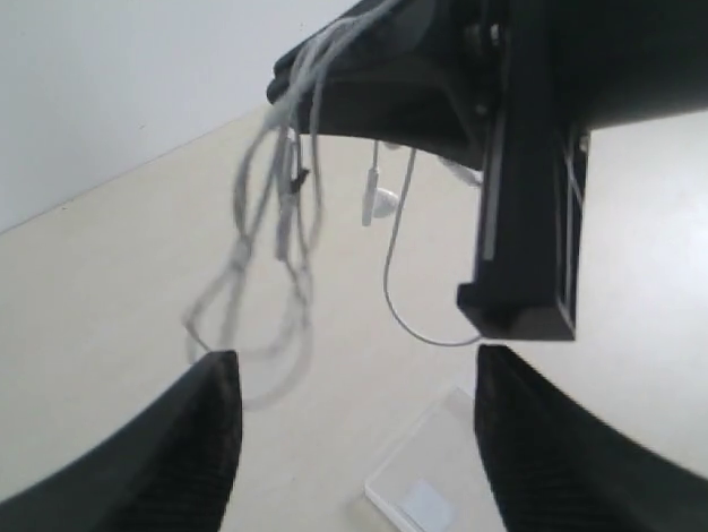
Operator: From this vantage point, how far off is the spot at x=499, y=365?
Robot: 10.5 centimetres
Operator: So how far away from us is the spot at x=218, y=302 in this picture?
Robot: 47.9 centimetres
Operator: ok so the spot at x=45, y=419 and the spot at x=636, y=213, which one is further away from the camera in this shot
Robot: the spot at x=636, y=213
